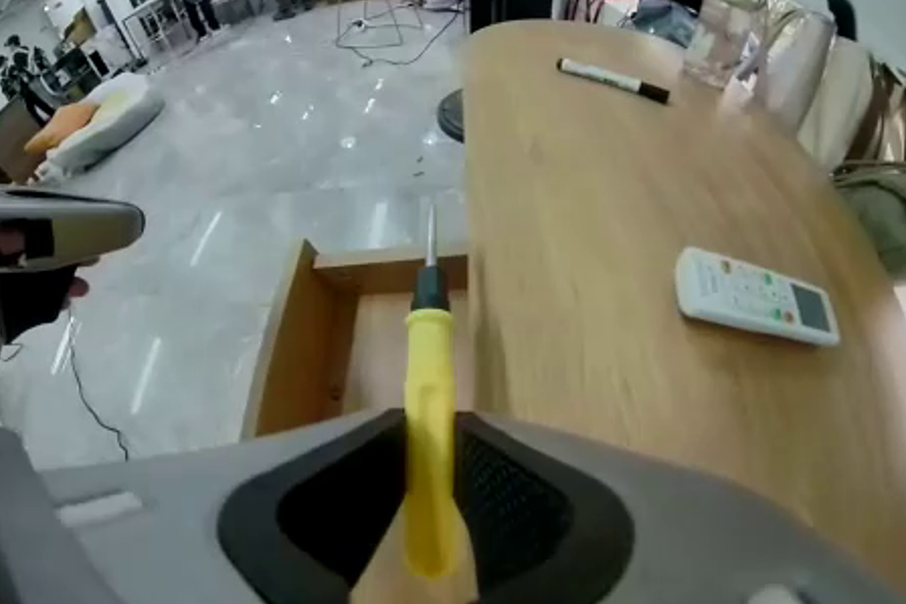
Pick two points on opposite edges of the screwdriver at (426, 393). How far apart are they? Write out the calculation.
Physical size ≈ 1.9 cm
Opposite edges: (405, 394), (456, 393)
Size in the image = √((456 - 405)² + (394 - 393)²) = 51 px
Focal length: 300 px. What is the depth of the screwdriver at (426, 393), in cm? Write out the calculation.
Depth = focal length · physical size / size in the image = 300 · 1.9 / 51 = 11.2 cm
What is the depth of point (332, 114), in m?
1.181
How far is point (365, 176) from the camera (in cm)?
92.8
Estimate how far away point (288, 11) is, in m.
2.467
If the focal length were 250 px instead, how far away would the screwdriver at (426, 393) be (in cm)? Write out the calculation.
Depth = focal length · physical size / size in the image = 250 · 1.9 / 51 = 9.3 cm
